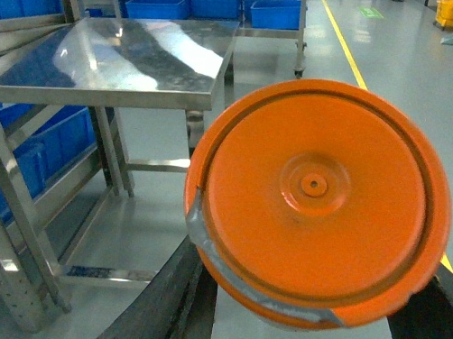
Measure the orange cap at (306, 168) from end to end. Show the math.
Real size ~ 4.6 cm
Endpoints: (278, 84), (360, 324)
Apparent size = sqrt((360 - 278)**2 + (324 - 84)**2) = 254 px
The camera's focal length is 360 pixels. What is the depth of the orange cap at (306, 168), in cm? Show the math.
Depth = focal length * real size / apparent size = 360 * 4.6 / 254 = 6.5 cm
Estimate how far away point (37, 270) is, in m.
1.066
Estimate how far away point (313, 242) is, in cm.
6.6
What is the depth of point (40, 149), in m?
1.164
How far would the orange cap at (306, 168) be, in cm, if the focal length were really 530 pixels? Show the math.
Depth = focal length * real size / apparent size = 530 * 4.6 / 254 = 9.6 cm
